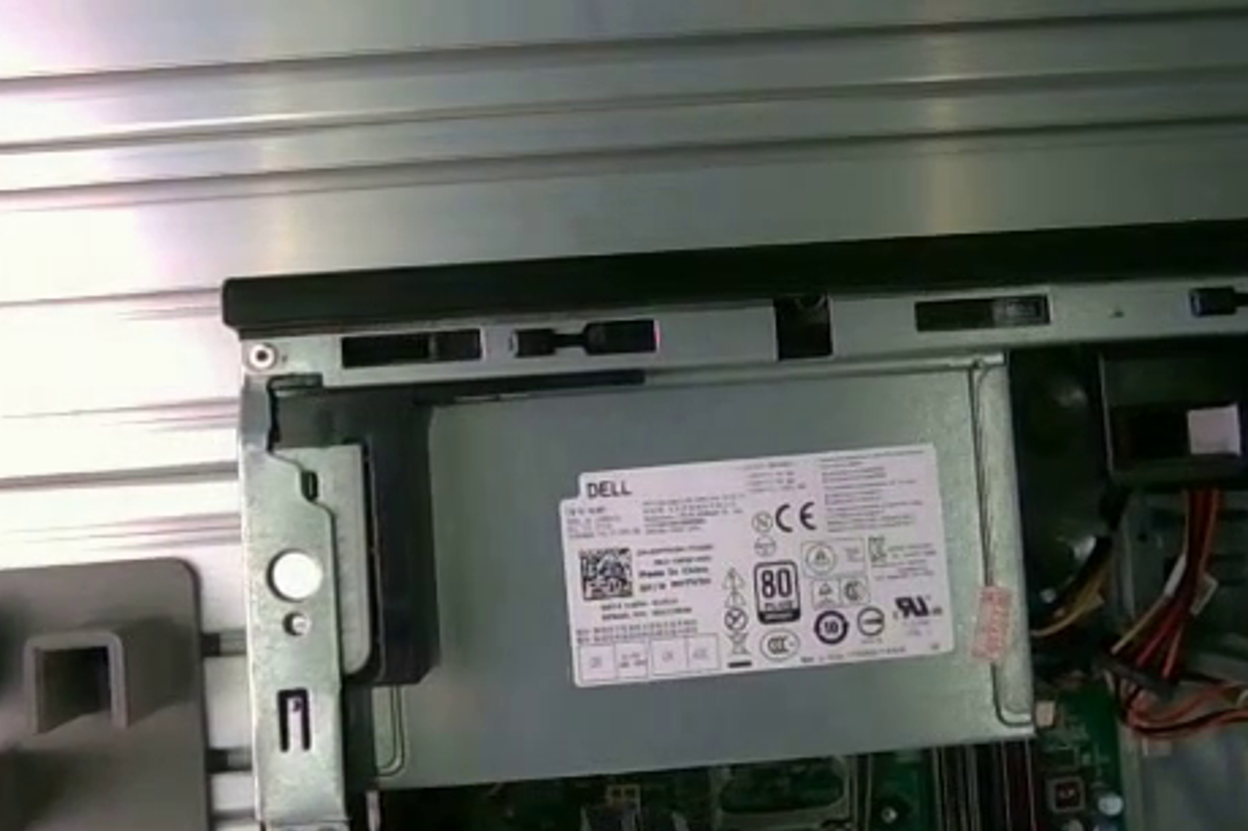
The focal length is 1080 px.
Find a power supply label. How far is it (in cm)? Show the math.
Location: (774, 563)
Endpoints: (568, 582), (944, 548)
Apparent size = √((944 − 568)² + (582 − 548)²) = 378 px
True size ≈ 7.7 cm
Depth = focal length × true size ÷ apparent size = 1080 × 7.7 ÷ 378 = 22.0 cm
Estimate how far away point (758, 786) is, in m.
0.35
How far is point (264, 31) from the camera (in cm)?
38.0
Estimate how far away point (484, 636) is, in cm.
21.4
